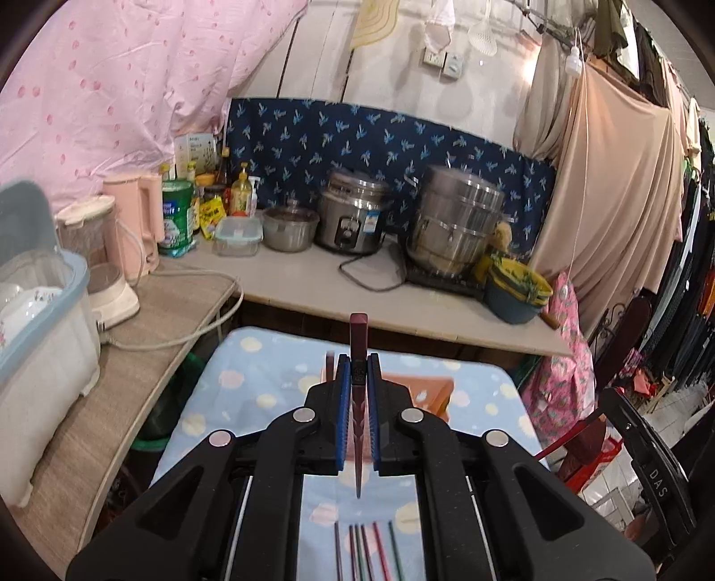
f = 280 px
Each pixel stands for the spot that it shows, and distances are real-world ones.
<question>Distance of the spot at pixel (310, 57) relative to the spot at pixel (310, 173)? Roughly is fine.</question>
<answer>558 millimetres</answer>
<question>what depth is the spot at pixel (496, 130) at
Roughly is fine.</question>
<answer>994 millimetres</answer>
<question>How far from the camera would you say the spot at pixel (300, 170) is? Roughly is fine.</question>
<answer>1050 millimetres</answer>
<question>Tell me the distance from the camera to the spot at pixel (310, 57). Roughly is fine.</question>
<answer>858 millimetres</answer>
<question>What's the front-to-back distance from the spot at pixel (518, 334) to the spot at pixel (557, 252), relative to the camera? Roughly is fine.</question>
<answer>244 millimetres</answer>
